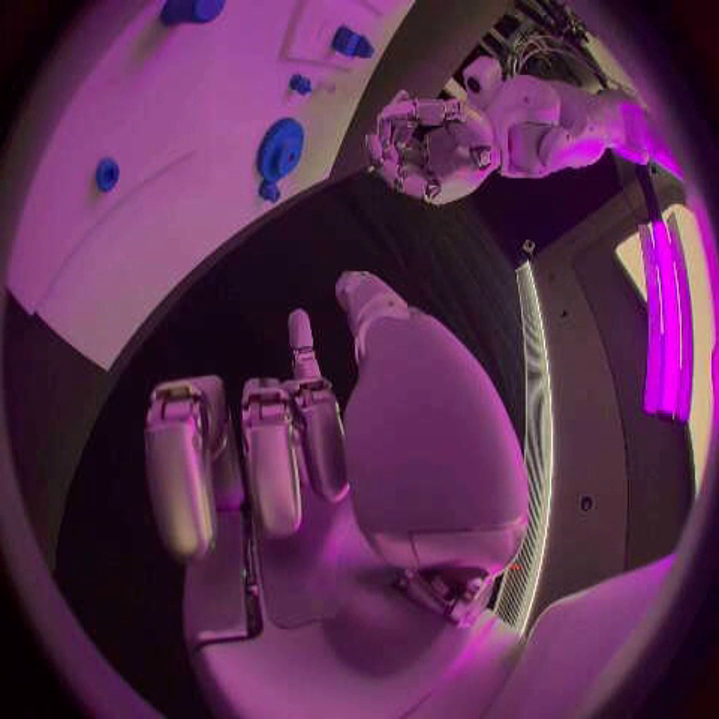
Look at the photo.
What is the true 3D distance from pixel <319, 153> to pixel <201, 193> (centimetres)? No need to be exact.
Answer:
Estimated: 18 centimetres.
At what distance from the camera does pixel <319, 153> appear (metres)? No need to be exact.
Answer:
The depth is 0.23 metres.
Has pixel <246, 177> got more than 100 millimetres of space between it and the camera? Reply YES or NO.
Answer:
YES
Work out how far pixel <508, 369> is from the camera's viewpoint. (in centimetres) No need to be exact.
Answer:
That's 140 centimetres.
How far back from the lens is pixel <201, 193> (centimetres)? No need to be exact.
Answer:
12 centimetres or so.
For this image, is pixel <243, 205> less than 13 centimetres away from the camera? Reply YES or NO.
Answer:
NO
